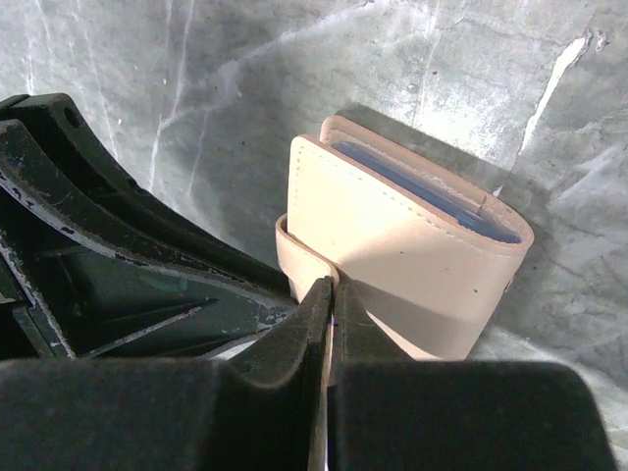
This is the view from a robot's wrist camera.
Input: Quick sanity check: point (569, 381) more than 1 cm out from the camera?
Output: yes
Input: Give me the depth of point (542, 80). Use a full sentence.
Output: The camera is separated from point (542, 80) by 9.6 cm.
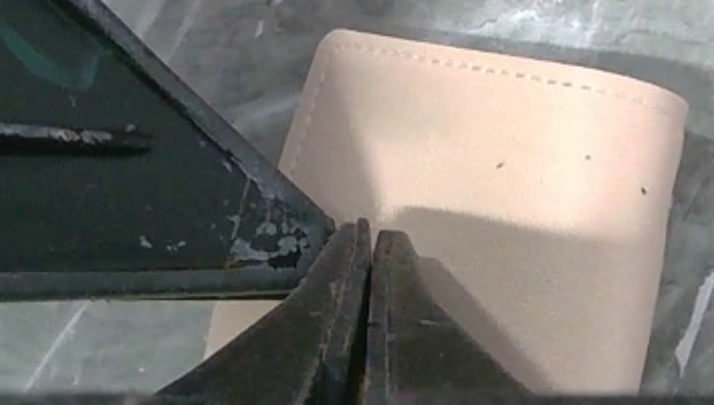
Input: Quick sanity check: point (583, 313) more than 7.5 cm out from the camera?
Output: yes
Input: Give me the depth of point (372, 341). Use a full sentence.
Output: The camera is separated from point (372, 341) by 9.7 cm.
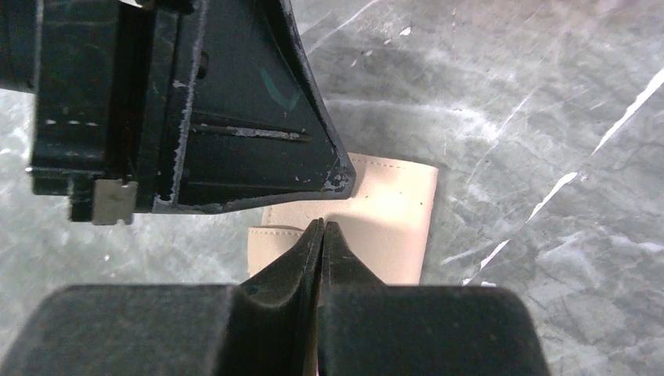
Input: Quick sanity check: point (452, 214) more than 29 cm out from the camera?
Output: no
Input: Give me the depth of point (556, 349). Use a full sentence.
Output: The camera is separated from point (556, 349) by 14.2 cm.
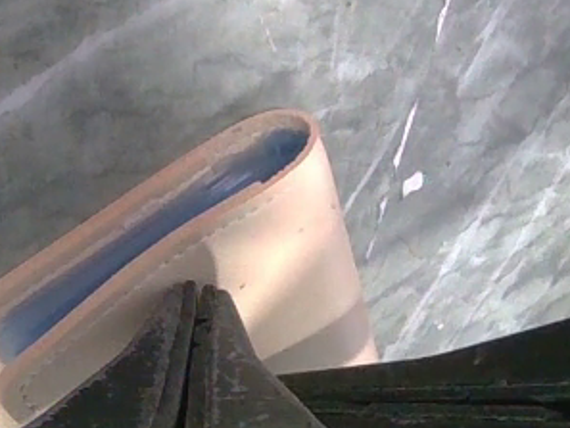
Input: Quick sanity check: point (475, 89) more than 15 cm out from the camera?
Output: yes
Input: Give me the depth of point (498, 192). Use a full sentence.
Output: The camera is separated from point (498, 192) by 23.3 cm.
